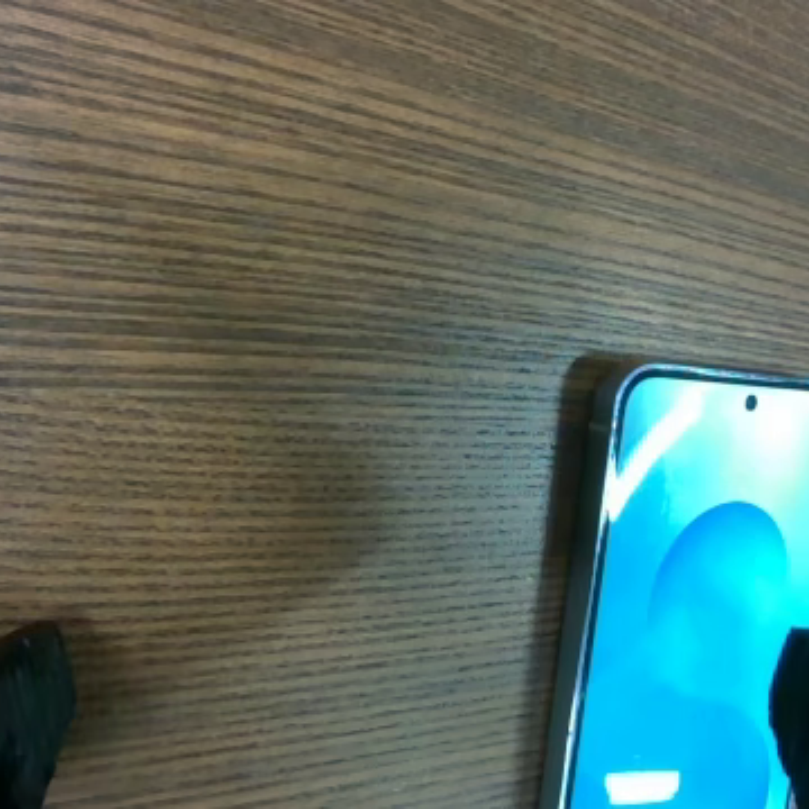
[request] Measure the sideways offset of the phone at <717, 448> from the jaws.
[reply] right 5.8 cm
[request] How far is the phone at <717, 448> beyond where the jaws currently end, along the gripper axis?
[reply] about 5.7 cm
